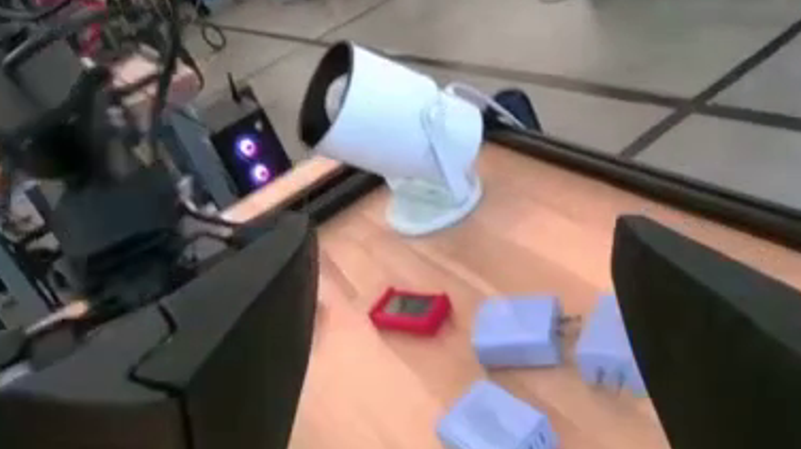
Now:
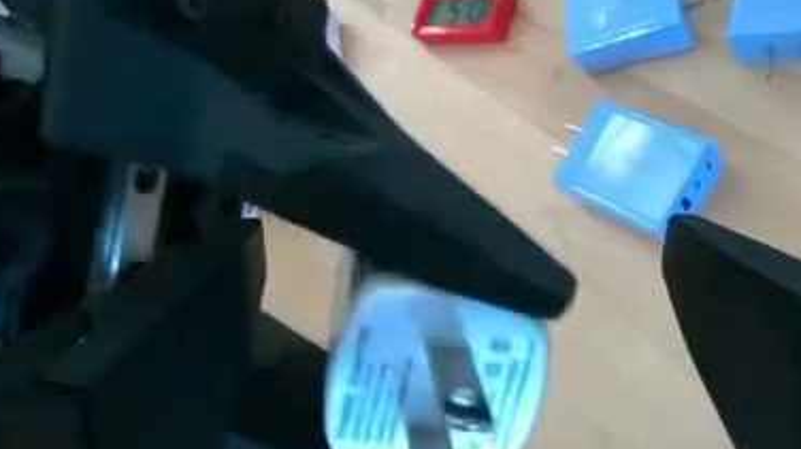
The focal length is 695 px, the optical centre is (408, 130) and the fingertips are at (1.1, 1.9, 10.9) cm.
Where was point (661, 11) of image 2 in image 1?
[536, 332]
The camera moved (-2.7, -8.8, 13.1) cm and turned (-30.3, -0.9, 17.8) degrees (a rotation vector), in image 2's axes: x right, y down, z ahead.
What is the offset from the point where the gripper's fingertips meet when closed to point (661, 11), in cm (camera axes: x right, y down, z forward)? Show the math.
Match in image 1: (536, 332)
Lens distortion: small
Corrected for the turn = (536, 332) rotated by (30.3, 0.9, -17.8) degrees = (546, -90)
Disparity in x = 546 − 661 = -115 px
Pixels from centre = 546 − 408 = 138 px
Depth = (focal length × move right − pixels from centre × move ahead) ÷ disparity = (695 × (-2.7) − 138 × 13.1) ÷ (-115) = (-1876.5 − 1807.8) ÷ (-115) = -3684.3 ÷ (-115) = 32.0 cm
Right of the camera = (x − centre x) × depth ÷ focal length = (661 − 408) × 32.0 ÷ 695 = 11.6 cm
Down from the camera = (y − centre y) × depth ÷ focal length = (11 − 130) × 32.0 ÷ 695 = -5.5 cm
Offset = (right, down, depth) − fingertips = (11.6, -5.5, 32.0) − (1.1, 1.9, 10.9) = (10.5, -7.4, 21.1) cm
Between the fingers? no
